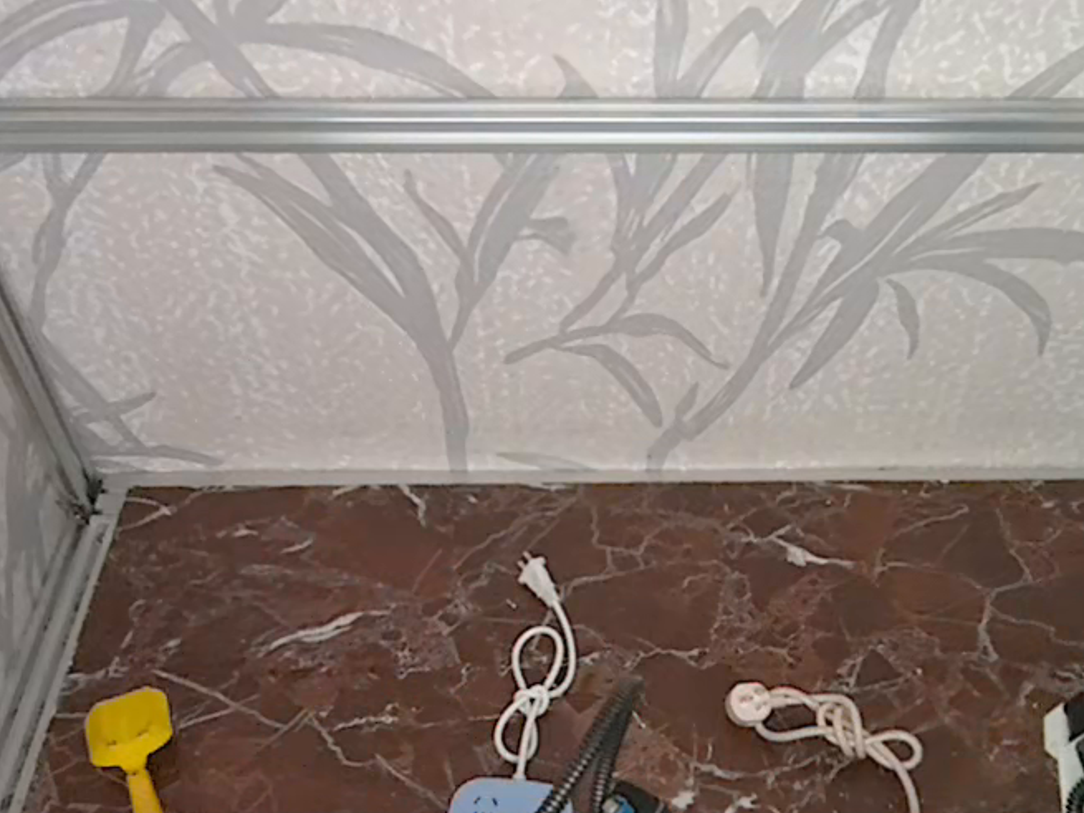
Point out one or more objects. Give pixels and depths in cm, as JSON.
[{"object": "white power cord with plug", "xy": [543, 658], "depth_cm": 109.5}, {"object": "yellow toy shovel", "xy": [124, 731], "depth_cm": 102.8}]
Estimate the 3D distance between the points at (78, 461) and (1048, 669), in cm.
97.2
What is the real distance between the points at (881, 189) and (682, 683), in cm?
46.0
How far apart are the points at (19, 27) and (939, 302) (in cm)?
80.0
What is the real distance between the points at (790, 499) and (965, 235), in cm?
30.0
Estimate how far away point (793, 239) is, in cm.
108.0
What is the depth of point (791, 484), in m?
1.25
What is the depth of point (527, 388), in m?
1.20
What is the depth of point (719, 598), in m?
1.15
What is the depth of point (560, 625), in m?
1.12
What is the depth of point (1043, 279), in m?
1.11
